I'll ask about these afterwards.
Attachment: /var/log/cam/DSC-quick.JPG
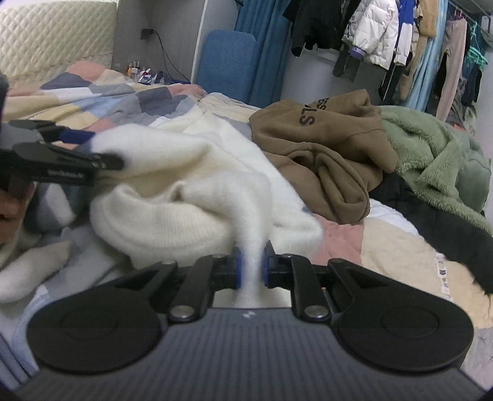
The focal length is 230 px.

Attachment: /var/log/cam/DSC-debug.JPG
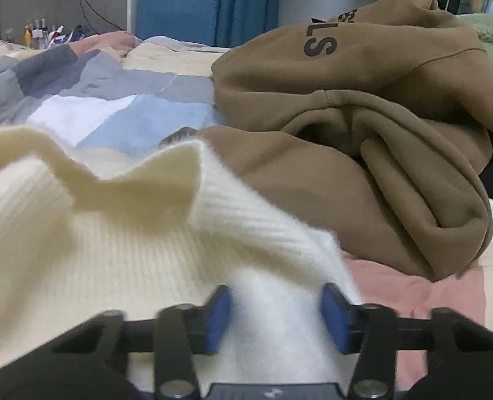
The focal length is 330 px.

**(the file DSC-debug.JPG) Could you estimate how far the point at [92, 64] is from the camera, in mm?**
approximately 567 mm

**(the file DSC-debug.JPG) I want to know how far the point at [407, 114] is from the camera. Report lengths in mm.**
approximately 251 mm

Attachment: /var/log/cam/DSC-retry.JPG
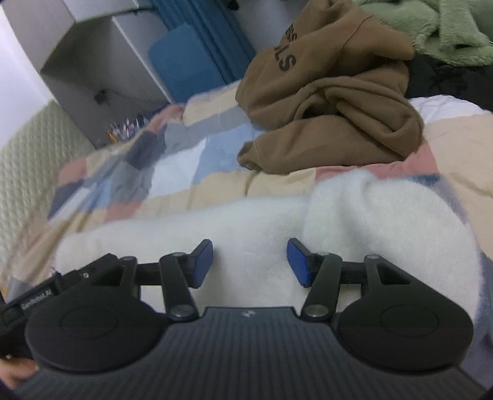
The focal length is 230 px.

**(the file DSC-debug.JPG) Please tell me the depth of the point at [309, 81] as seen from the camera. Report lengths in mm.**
approximately 338 mm

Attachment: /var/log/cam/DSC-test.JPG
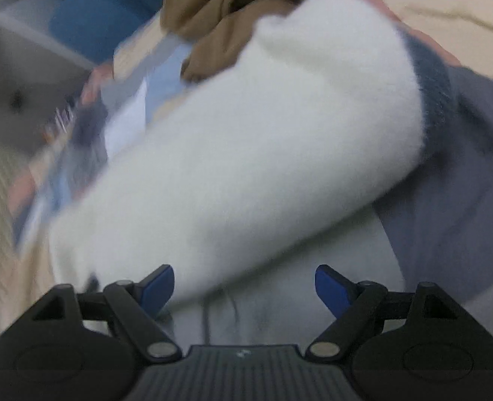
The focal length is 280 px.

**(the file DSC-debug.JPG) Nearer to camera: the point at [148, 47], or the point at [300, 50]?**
the point at [300, 50]

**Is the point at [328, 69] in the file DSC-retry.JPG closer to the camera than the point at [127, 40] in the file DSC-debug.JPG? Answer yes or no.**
yes

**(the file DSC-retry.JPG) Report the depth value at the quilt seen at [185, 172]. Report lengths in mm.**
approximately 515 mm

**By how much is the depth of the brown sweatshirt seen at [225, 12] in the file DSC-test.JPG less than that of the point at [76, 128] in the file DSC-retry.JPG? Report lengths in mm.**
744 mm

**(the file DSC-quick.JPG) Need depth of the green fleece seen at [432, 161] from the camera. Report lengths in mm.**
approximately 502 mm

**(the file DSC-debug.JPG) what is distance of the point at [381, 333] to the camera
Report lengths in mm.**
approximately 75 mm

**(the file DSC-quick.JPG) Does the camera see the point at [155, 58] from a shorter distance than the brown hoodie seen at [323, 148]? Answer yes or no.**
no

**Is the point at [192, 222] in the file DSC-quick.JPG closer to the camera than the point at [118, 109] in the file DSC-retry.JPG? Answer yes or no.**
yes

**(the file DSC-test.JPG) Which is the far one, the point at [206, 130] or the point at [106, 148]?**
the point at [106, 148]

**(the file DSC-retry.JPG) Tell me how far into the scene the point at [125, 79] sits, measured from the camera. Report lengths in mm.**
approximately 1336 mm

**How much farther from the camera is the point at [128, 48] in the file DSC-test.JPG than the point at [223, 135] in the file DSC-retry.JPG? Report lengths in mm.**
208 mm

